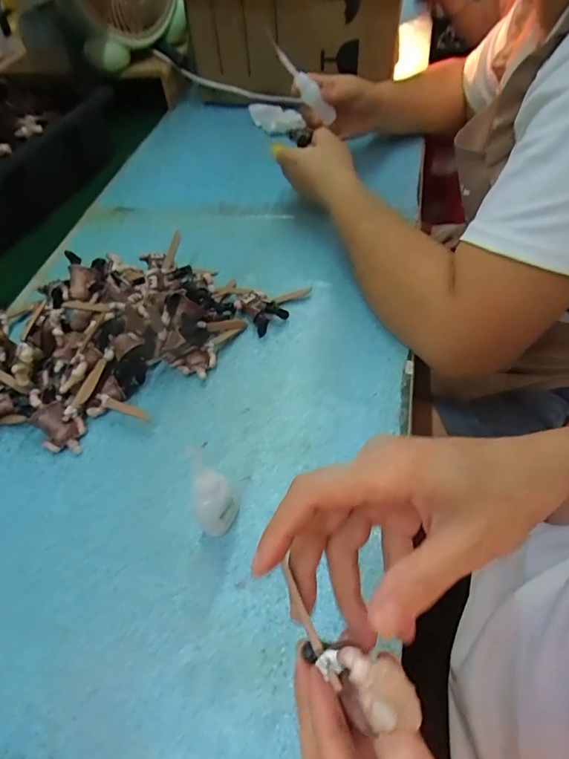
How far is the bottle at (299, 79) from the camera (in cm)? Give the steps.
Edge pixels: (269, 32), (330, 125)
Actual size ~ 13.4 cm
Size in pixels = sqrt((330 - 269)**2 + (125 - 32)**2) = 111 px
Focal length ~ 470 px
Distance from the camera = focal length * actual size / size in pixels = 470 * 13.4 / 111 = 56.7 cm
